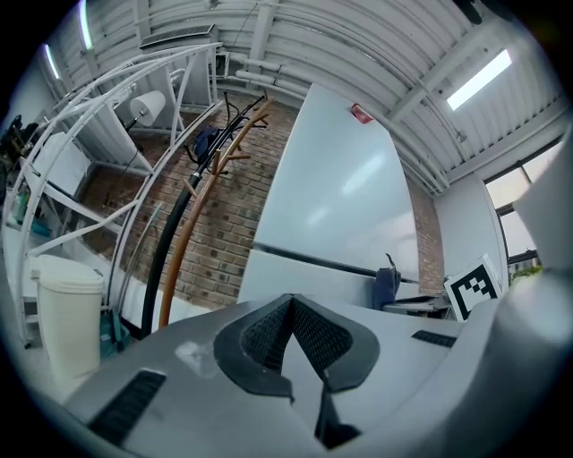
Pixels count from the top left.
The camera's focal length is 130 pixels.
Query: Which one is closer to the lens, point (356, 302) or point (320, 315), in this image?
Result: Point (320, 315)
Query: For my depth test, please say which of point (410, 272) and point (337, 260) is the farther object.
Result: Point (410, 272)
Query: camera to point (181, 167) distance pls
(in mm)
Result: ~793mm
